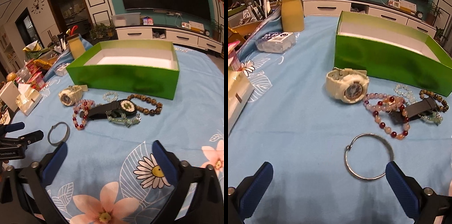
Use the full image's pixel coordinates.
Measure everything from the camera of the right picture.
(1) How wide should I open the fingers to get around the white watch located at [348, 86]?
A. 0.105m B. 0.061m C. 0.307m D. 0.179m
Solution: B
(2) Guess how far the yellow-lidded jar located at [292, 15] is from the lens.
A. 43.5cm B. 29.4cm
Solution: B
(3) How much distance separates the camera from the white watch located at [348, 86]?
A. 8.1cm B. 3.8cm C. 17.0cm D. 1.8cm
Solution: C
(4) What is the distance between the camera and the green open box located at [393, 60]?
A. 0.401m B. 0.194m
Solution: B
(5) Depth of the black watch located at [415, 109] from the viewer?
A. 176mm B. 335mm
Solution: A
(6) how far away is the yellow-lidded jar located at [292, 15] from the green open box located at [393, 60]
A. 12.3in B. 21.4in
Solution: A
